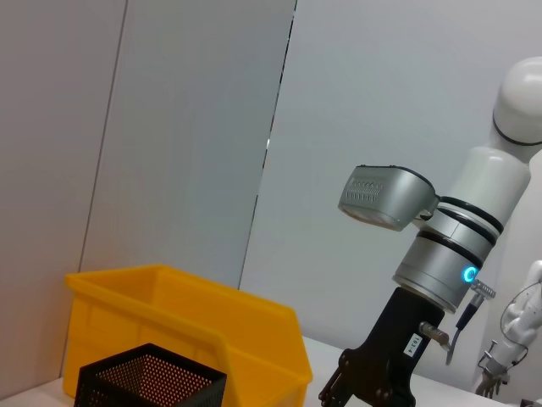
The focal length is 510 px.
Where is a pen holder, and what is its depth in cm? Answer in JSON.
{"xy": [148, 377], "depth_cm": 39.2}
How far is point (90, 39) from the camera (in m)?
0.476
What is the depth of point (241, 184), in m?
0.834
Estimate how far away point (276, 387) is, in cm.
52.3
